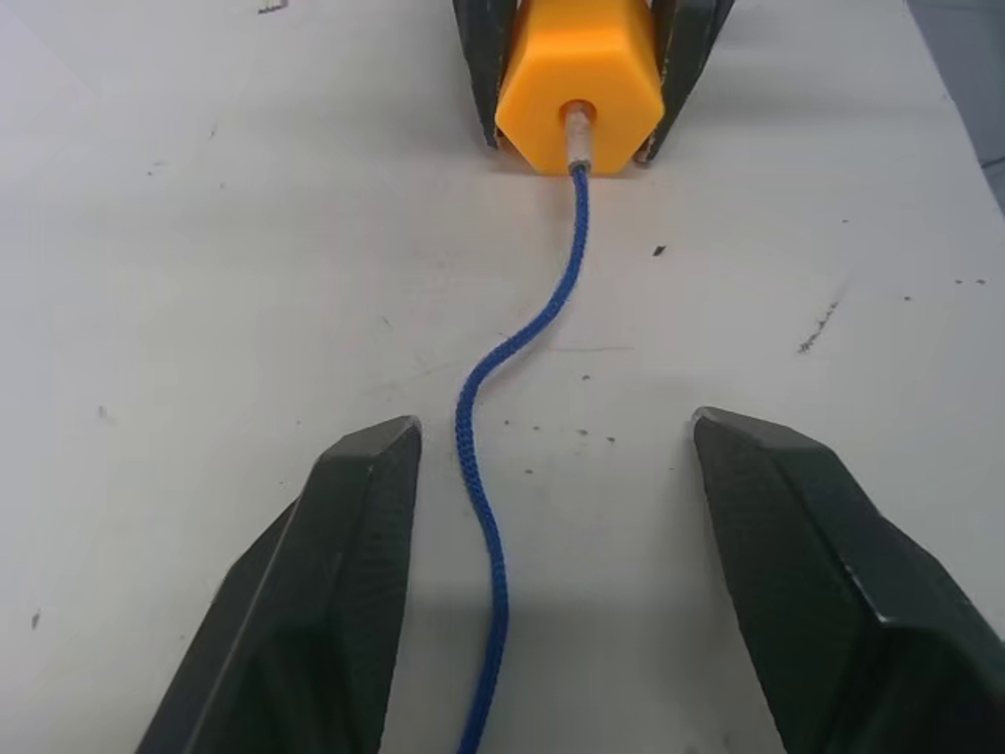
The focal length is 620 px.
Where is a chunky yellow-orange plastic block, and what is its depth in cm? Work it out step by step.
Pixel: (581, 51)
Endpoints: (501, 87), (658, 87)
Size in the image = 658 - 501 = 157 px
Physical size ≈ 2.8 cm
Distance = focal length * physical size / size in the image = 620 * 2.8 / 157 = 11.1 cm
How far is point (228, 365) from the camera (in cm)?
11.0
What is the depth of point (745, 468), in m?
0.077
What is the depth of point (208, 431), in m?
0.104
